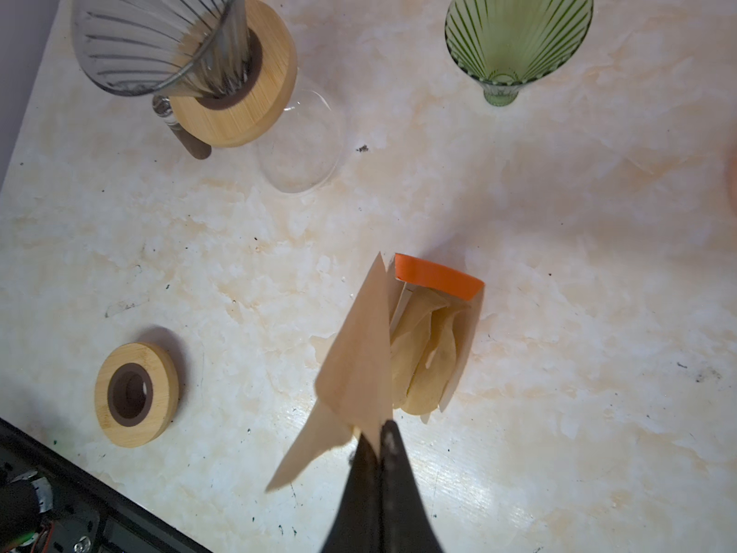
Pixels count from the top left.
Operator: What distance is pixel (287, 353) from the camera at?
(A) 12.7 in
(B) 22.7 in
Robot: (A) 12.7 in
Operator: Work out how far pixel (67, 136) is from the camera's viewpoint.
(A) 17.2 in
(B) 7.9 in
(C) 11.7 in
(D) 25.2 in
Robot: (A) 17.2 in
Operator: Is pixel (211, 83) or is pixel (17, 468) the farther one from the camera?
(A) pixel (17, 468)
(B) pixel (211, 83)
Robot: (A) pixel (17, 468)
